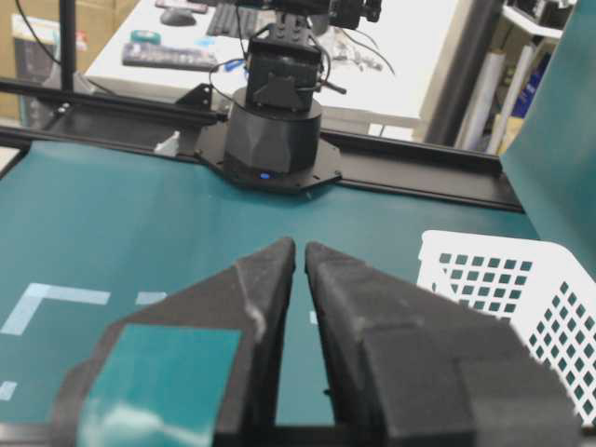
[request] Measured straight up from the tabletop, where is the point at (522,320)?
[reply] Around 46 mm.
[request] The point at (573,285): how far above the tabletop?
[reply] Around 111 mm.
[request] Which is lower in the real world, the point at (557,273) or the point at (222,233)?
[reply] The point at (222,233).
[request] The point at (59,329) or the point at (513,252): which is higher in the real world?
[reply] The point at (513,252).
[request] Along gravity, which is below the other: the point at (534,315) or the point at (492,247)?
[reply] The point at (534,315).
